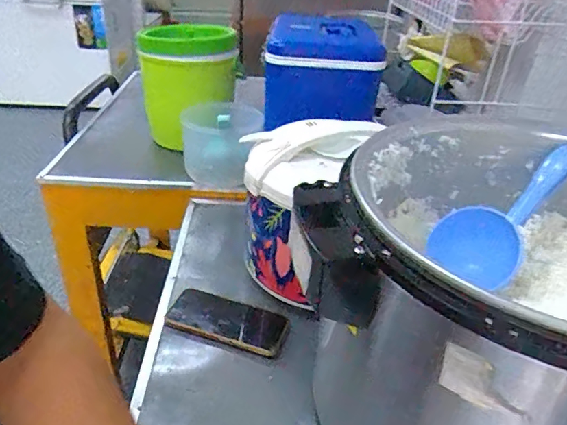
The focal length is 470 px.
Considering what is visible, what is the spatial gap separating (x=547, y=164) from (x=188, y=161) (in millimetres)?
623

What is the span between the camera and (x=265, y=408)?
22.51 inches

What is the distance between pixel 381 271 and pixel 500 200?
31.5 cm

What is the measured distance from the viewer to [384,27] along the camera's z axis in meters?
1.249

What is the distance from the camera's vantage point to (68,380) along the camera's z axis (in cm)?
34.5

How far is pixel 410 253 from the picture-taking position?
12.88 inches

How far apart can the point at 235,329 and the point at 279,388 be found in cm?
11.0

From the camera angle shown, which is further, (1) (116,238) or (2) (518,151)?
(1) (116,238)

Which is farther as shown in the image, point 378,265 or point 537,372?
point 378,265

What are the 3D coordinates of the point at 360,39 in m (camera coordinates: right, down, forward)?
(0.142, -0.319, 0.876)

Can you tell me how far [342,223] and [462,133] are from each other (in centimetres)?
24.8

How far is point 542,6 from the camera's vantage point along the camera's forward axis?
0.846 m

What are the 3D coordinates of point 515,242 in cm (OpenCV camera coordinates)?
(23.3, 3.0, 48.5)

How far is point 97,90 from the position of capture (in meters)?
1.653

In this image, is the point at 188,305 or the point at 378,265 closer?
the point at 378,265

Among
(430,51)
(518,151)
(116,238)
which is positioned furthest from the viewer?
(116,238)

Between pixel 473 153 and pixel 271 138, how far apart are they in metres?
0.267

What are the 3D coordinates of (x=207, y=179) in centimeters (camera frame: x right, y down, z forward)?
(-15.2, -6.6, 93.3)

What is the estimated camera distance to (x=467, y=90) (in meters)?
1.115

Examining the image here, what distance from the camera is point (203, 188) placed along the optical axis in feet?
3.074

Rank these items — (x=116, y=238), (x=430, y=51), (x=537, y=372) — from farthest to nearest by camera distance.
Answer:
(x=116, y=238) > (x=430, y=51) > (x=537, y=372)

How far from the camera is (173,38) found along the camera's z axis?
971 mm

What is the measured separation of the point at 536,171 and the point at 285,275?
0.336m
